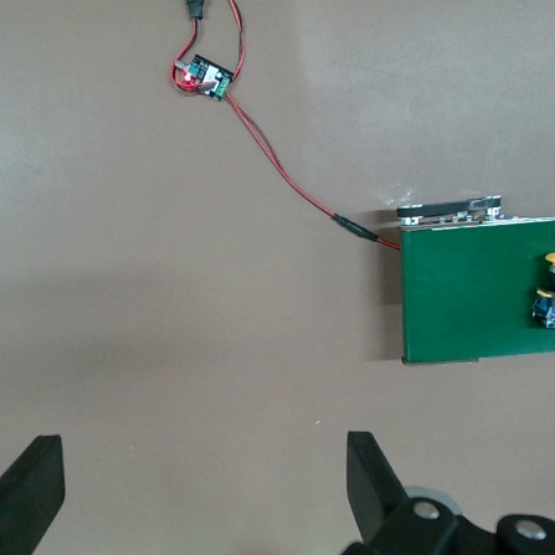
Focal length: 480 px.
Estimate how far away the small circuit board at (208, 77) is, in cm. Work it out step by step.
Actual span ≈ 5.2 cm
Opposite edges: (185, 67), (227, 87)
Span in pixels = √((227 - 185)² + (87 - 67)²) = 47 px
Distance = focal length · actual span / span in pixels = 480 · 5.2 / 47 = 53.1 cm
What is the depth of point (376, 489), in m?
0.116
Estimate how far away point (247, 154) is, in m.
0.568
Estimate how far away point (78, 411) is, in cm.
63.2
